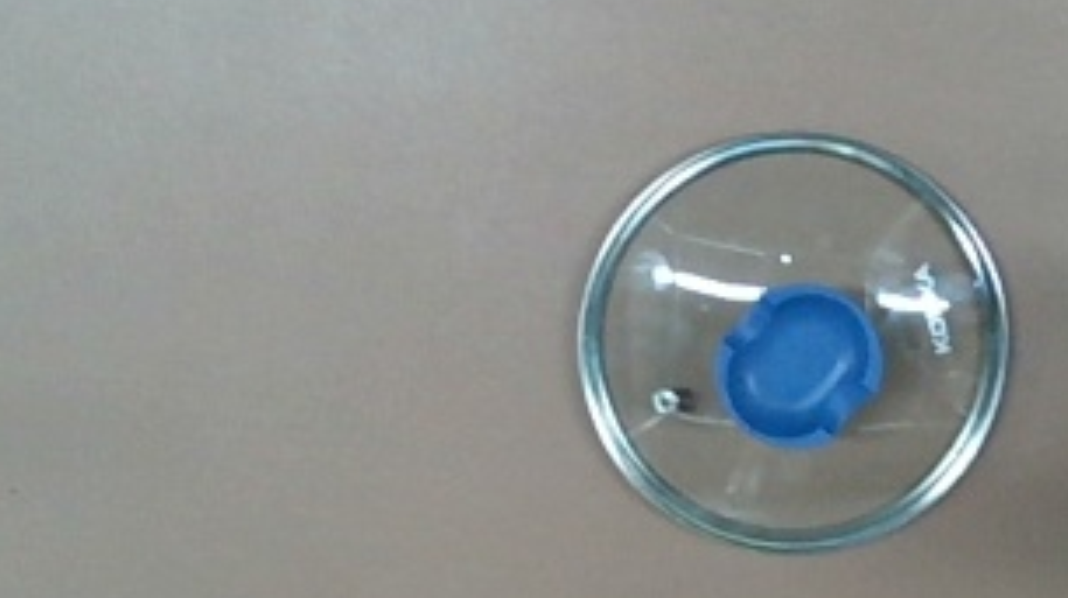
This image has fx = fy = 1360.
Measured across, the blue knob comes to 0.063 m.
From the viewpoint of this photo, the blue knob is 0.500 m away.
